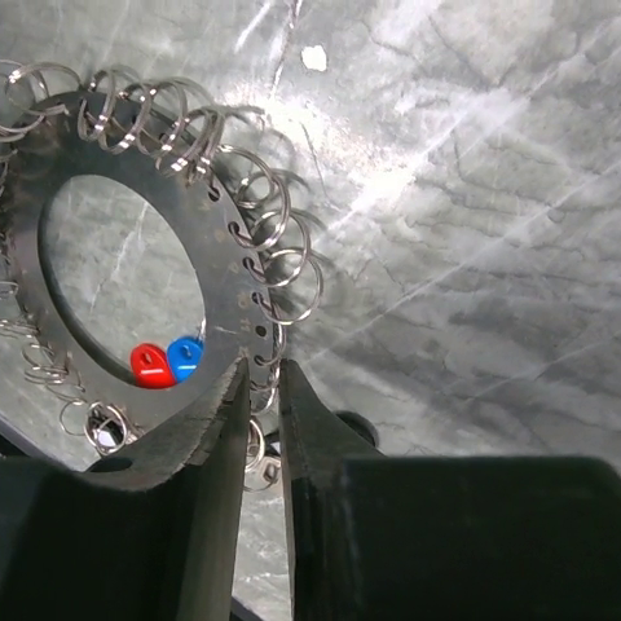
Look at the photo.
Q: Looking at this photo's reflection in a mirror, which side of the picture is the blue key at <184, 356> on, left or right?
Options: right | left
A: right
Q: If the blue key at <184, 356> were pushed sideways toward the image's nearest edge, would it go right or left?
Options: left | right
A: left
